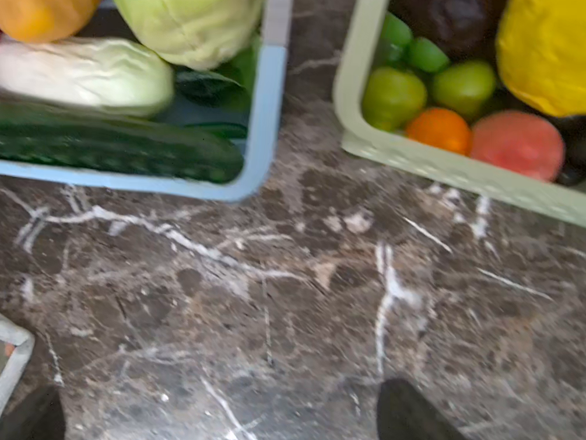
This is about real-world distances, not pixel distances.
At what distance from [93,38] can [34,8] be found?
0.041m

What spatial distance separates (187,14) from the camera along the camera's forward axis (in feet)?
0.560

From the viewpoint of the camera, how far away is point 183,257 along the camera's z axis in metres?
0.249

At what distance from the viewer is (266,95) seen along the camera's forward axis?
0.166m

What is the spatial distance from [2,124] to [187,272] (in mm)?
135

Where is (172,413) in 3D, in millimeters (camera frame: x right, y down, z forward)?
(-78, 114, 249)

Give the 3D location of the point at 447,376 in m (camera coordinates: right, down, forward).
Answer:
(0.084, 0.082, 0.253)

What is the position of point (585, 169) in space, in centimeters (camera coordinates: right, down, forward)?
(14.5, -2.6, 22.9)

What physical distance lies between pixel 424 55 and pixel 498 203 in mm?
93

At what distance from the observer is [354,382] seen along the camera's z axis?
252mm

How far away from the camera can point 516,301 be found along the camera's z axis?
0.833 feet

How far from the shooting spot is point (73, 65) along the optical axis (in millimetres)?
193

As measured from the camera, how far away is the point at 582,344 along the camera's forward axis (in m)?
0.255

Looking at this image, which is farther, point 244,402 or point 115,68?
point 244,402

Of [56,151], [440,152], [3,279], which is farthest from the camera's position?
[3,279]

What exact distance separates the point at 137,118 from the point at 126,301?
0.113 metres

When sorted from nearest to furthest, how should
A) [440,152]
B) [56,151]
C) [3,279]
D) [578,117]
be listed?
[440,152] < [56,151] < [578,117] < [3,279]

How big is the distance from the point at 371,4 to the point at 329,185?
4.21 inches

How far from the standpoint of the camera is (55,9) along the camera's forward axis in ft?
0.560

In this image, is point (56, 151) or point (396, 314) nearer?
point (56, 151)

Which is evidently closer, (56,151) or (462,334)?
(56,151)

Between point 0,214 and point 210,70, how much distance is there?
0.589 ft

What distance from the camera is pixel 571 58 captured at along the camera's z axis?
0.579 feet
